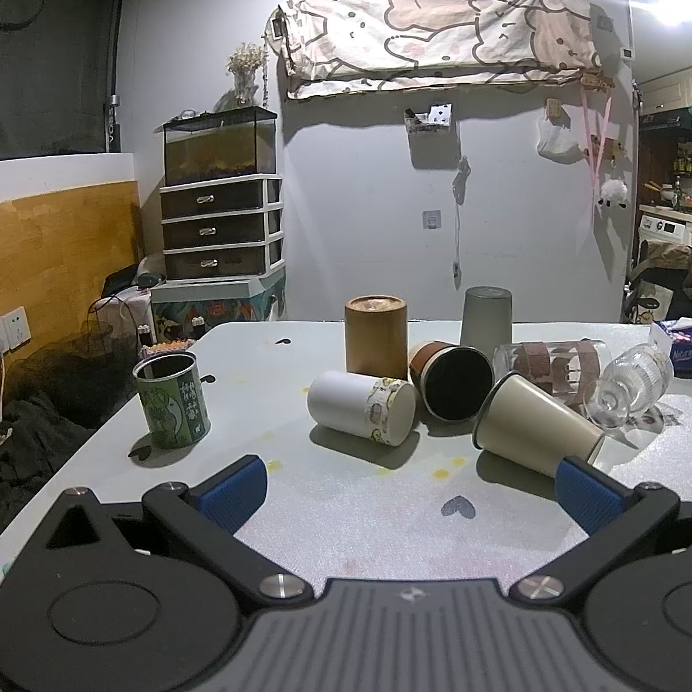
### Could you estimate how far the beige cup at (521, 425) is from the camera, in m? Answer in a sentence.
The beige cup at (521, 425) sits 0.354 m from the camera.

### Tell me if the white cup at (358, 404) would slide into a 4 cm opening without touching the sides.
No.

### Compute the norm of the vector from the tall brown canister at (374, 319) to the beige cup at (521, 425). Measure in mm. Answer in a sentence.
The tall brown canister at (374, 319) and the beige cup at (521, 425) are 180 mm apart.

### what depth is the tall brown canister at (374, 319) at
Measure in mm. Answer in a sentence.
The distance between the lens and the tall brown canister at (374, 319) is 438 mm.

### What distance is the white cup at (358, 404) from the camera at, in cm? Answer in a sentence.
Relative to the camera, the white cup at (358, 404) sits at a depth of 40.0 cm.

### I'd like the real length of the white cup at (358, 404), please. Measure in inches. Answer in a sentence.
The longest visible dimension of the white cup at (358, 404) is 4.2 in.

